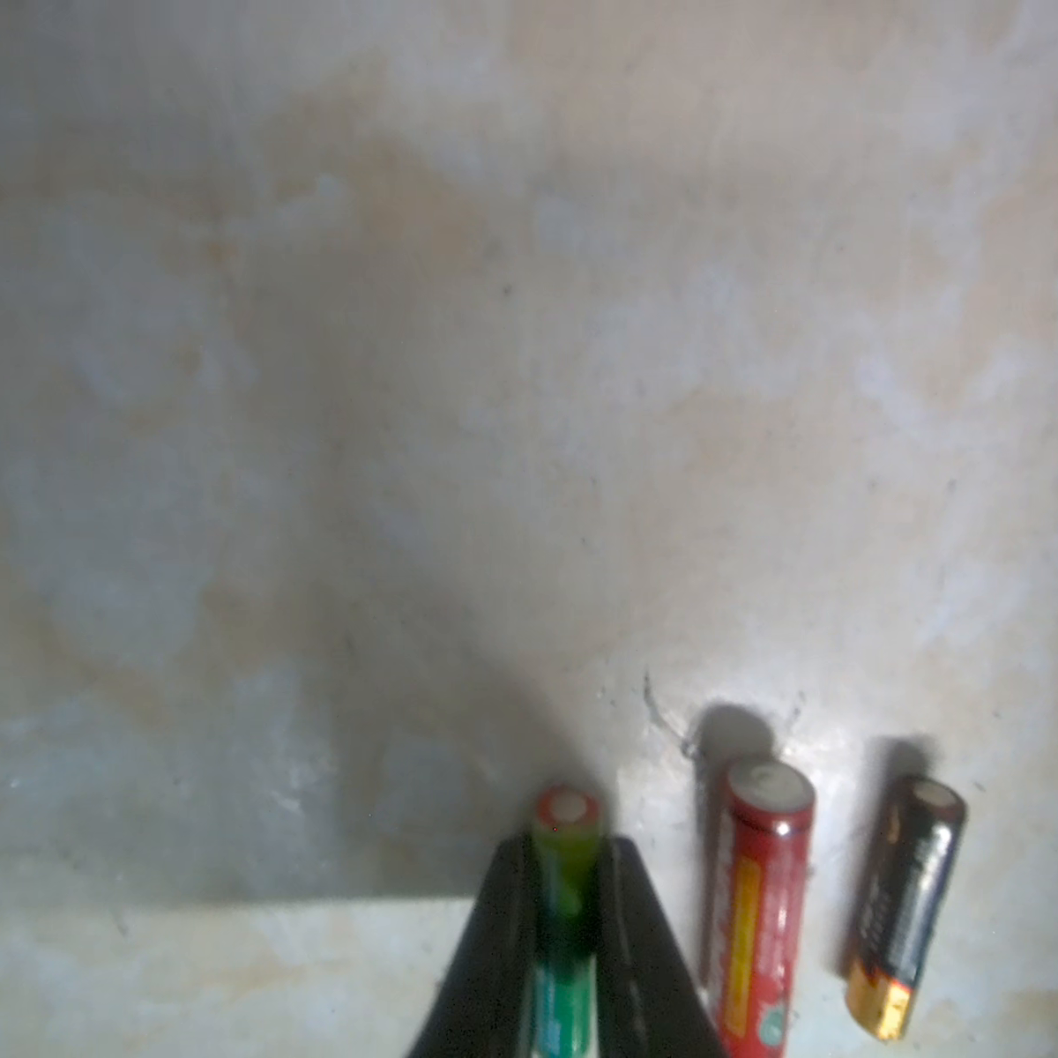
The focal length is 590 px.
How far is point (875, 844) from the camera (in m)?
0.103
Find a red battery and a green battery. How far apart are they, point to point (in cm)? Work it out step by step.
Red battery: at (770, 791), depth ≈ 8.8 cm
Green battery: at (569, 813), depth ≈ 8.5 cm
Difference in the image plane ≈ 3.0 cm
Depth difference = 8.8 − 8.5 = 0.3 cm
Straight-line distance = √(difference in the image plane² + depth difference²) = √(3.0² + 0.3²) = 3.0 cm
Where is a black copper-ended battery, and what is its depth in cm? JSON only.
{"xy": [922, 809], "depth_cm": 9.3}
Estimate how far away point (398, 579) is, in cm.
8.2
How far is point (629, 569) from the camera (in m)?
0.086
